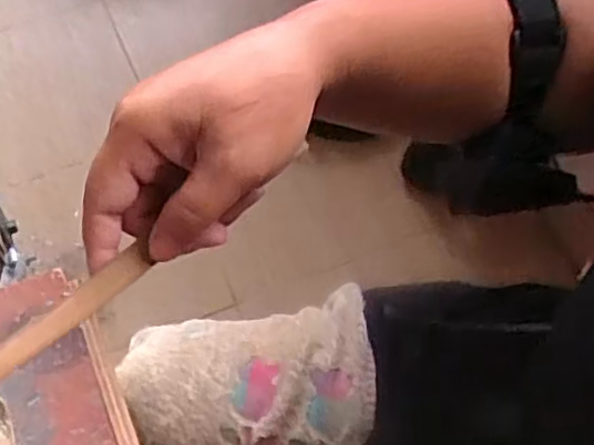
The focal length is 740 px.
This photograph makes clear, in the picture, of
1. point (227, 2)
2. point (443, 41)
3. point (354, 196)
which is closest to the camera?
point (443, 41)

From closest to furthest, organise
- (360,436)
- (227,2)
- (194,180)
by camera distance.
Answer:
1. (194,180)
2. (360,436)
3. (227,2)

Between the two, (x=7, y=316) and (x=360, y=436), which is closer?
(x=7, y=316)

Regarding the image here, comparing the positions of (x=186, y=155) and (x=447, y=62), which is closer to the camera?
(x=186, y=155)

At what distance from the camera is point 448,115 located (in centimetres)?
38.2

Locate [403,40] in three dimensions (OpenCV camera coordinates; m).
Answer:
(0.047, -0.083, 0.344)

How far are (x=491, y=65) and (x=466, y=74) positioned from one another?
0.043 feet

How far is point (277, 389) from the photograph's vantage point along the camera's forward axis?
18.97 inches

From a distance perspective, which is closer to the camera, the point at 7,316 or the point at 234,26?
the point at 7,316

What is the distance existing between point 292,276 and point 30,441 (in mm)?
724

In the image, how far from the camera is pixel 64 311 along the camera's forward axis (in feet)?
1.003

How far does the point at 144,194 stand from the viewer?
31.9 cm

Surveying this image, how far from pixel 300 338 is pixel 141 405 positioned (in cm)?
11.8

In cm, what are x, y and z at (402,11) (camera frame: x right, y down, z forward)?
(4.8, -9.7, 35.0)

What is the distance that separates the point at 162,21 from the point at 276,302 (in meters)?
0.587

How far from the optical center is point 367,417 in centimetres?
47.0

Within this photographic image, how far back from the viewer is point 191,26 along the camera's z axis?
1.347m

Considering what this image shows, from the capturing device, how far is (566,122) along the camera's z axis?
1.309 feet

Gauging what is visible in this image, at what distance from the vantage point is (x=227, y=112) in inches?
11.43

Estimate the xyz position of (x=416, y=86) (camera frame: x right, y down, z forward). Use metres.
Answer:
(0.055, -0.065, 0.364)

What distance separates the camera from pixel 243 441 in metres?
0.477

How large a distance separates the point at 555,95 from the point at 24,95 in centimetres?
103.3

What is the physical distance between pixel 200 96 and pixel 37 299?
0.171 m
